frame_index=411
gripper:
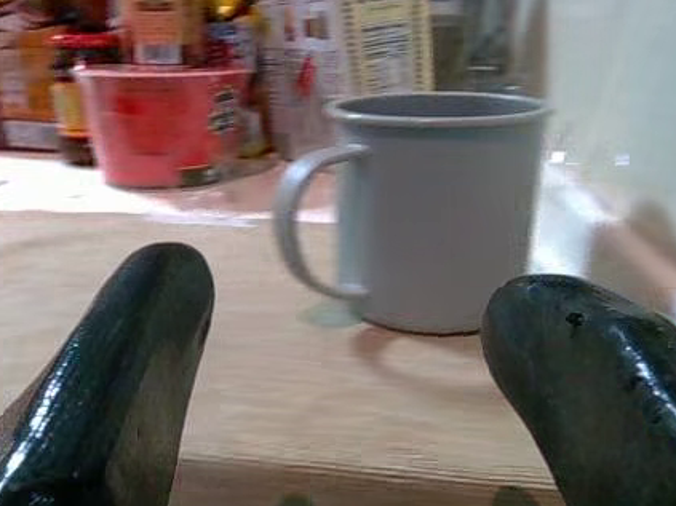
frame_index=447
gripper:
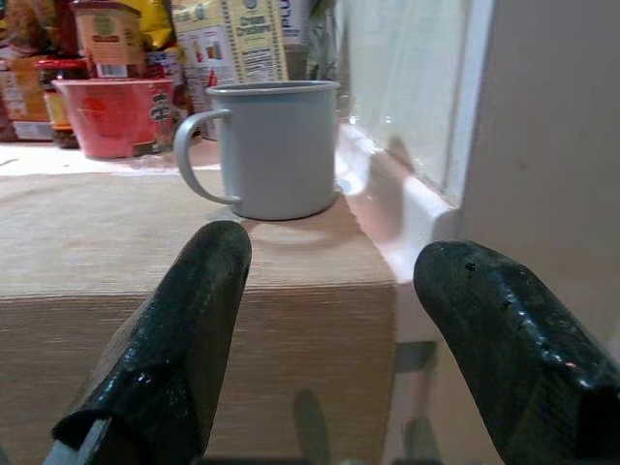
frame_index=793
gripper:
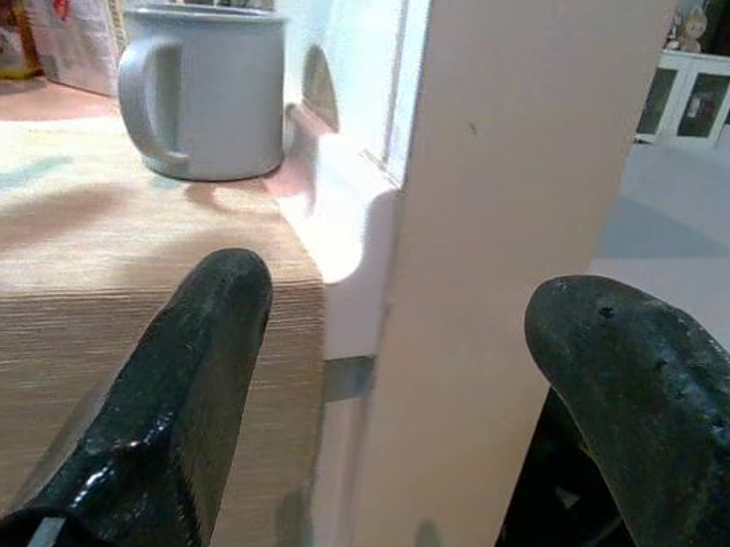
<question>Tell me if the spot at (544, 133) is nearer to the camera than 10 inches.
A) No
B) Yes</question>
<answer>B) Yes</answer>
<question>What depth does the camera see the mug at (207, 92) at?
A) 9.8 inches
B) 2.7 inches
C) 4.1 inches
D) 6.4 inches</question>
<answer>A) 9.8 inches</answer>
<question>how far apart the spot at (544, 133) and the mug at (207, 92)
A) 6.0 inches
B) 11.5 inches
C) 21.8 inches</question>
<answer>A) 6.0 inches</answer>
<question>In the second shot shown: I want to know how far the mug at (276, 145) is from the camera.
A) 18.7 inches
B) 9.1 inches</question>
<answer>B) 9.1 inches</answer>
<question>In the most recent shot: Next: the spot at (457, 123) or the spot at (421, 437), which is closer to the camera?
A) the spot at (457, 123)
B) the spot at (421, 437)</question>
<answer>A) the spot at (457, 123)</answer>
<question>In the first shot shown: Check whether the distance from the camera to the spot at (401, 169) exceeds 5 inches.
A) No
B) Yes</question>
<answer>B) Yes</answer>
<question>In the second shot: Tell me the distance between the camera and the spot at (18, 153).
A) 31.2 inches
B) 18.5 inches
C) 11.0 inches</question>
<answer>B) 18.5 inches</answer>
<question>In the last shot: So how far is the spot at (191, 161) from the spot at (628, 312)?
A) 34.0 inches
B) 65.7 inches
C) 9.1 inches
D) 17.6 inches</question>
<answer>C) 9.1 inches</answer>
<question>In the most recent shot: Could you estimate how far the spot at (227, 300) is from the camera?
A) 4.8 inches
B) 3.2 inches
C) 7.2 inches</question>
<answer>B) 3.2 inches</answer>
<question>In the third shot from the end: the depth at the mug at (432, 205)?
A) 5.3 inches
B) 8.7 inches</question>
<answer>B) 8.7 inches</answer>
